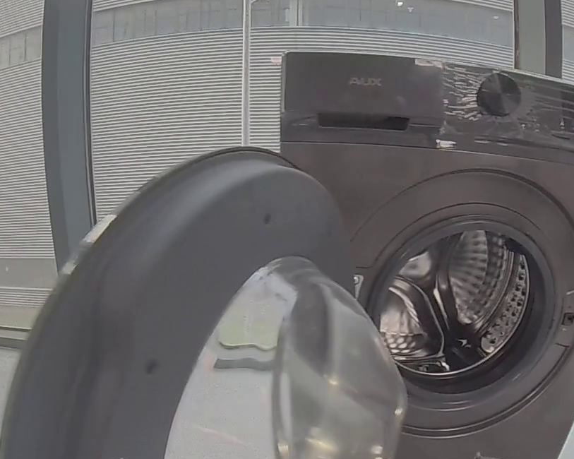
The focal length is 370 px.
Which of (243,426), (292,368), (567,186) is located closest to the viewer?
(243,426)

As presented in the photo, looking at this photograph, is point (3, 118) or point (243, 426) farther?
point (3, 118)

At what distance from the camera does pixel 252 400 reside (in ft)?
0.684

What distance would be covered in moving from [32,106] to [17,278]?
66.3 cm

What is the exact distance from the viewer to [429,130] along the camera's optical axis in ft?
1.507

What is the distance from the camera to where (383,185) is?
48.2 centimetres

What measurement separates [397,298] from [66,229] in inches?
39.22

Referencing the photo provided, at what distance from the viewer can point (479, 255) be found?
757 mm

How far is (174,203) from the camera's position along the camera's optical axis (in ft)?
0.610

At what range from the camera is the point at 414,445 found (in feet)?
1.811

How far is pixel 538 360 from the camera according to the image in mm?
518

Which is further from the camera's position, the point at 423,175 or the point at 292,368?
the point at 423,175

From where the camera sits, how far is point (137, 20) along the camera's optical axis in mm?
1083

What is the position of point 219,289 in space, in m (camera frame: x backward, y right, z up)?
(-0.211, -0.039, -0.035)

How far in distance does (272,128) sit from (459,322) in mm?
769

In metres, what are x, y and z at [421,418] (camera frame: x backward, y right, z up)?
(-0.546, 0.228, -0.315)

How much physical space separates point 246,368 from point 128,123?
3.743 ft

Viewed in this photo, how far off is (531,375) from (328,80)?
57.3 centimetres

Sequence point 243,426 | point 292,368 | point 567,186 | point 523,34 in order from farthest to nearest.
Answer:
point 523,34
point 567,186
point 292,368
point 243,426

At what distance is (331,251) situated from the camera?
0.375 m

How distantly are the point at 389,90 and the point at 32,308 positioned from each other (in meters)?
1.506

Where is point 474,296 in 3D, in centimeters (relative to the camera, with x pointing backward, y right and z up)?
(-76.3, 42.4, -14.3)
